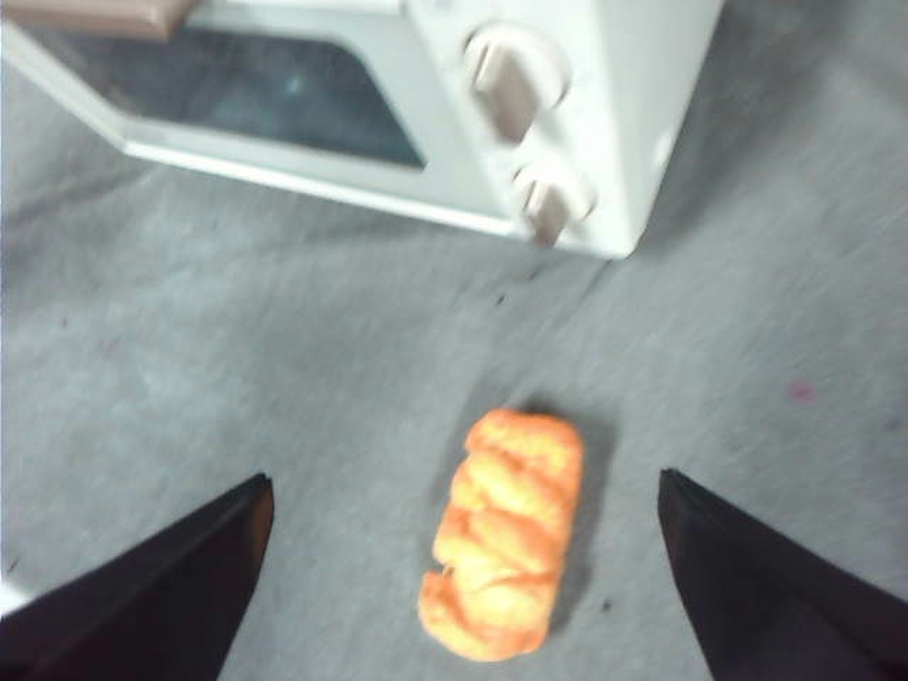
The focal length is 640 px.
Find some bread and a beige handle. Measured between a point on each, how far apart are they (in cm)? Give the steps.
Bread: at (502, 538), depth ≈ 27.3 cm
Beige handle: at (134, 21), depth ≈ 22.8 cm
Difference in the image plane ≈ 23.9 cm
Depth difference = 27.3 − 22.8 = 4.5 cm
Straight-line distance = √(difference in the image plane² + depth difference²) = √(23.9² + 4.5²) = 24.3 cm
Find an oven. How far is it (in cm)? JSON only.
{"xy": [521, 119], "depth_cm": 21.7}
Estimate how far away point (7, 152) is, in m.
0.545
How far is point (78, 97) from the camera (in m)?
0.403
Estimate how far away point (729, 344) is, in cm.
31.5
